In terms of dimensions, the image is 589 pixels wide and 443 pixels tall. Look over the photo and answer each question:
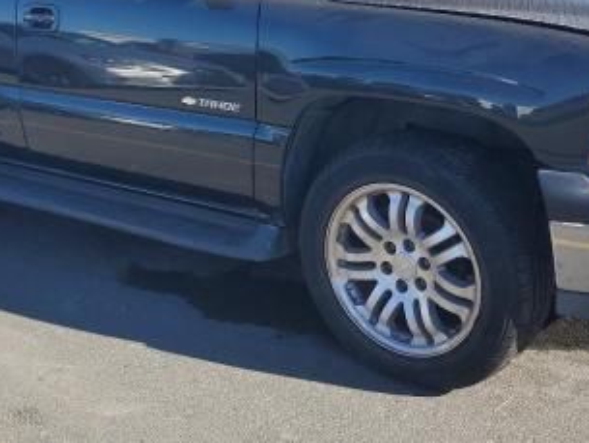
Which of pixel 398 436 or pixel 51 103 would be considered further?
pixel 51 103

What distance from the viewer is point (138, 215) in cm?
448

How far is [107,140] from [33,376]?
1.08 metres

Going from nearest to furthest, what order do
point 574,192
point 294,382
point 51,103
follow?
point 574,192, point 294,382, point 51,103

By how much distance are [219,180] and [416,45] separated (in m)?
1.07

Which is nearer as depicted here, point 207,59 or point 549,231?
point 549,231

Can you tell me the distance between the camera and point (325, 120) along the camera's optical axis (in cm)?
391

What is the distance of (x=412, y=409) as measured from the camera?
12.1ft

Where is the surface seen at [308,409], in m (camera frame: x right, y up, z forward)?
(0.05, -0.63, 3.70)

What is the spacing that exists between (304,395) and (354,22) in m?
1.31

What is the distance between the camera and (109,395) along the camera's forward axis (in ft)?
12.5

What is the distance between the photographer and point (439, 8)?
3569 millimetres

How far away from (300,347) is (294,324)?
22cm

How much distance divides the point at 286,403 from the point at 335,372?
285 mm

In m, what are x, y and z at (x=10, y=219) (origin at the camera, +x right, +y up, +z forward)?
(-1.54, 0.01, 5.78)

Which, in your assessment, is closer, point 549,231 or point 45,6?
point 549,231

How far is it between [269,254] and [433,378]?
2.56 ft

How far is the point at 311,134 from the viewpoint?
3929 millimetres

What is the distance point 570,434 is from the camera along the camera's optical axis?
3.50 metres

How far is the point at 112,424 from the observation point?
361 centimetres

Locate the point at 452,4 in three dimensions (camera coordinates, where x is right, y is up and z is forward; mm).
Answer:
(534, 729, 3563)

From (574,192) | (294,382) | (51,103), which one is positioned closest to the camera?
(574,192)

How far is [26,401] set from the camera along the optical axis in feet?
12.4
